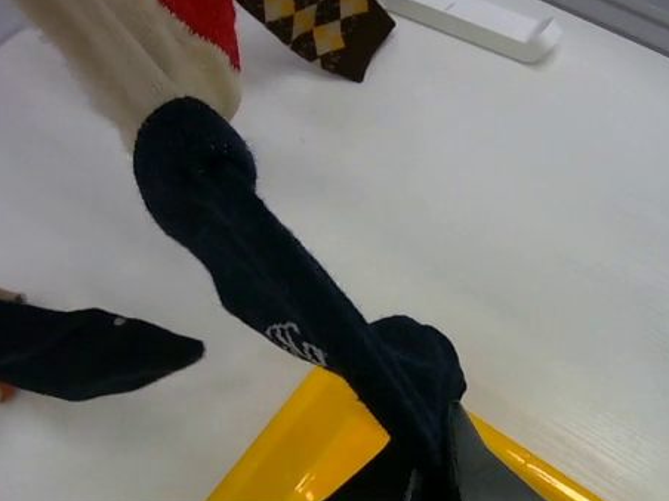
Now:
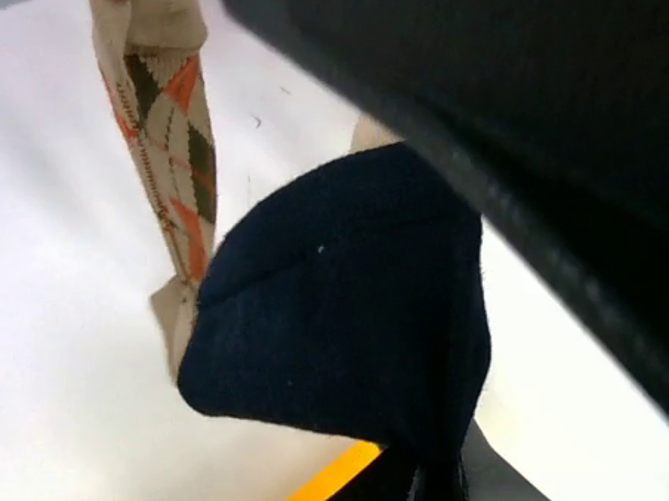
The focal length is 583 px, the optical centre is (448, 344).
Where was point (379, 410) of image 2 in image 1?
moved
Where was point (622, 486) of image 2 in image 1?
[614, 369]
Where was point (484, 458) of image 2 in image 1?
on the gripper
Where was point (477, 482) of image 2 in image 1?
on the gripper
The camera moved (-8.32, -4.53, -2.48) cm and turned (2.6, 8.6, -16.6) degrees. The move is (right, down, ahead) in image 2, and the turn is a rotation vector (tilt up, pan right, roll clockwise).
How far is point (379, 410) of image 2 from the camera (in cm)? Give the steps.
Match in image 1: it moved, so can't triangulate
Depth ≈ 10.1 cm
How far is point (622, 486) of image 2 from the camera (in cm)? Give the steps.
Match in image 1: (614, 369)
Lens distortion: small
Corrected for the turn = (614, 369) rotated by (-2.6, -8.6, 16.6) degrees = (507, 427)
Shift in x = 507 - 622 = -115 px
Pixels from centre = 507 - 448 = 59 px
Depth = (focal length · move right - pixels from centre · move ahead) / shift = (583 · (-8.32) - 59 · (-2.48)) / (-115) = (-4850.56 - (-146.32)) / (-115) = -4704.24 / (-115) = 40.9 cm
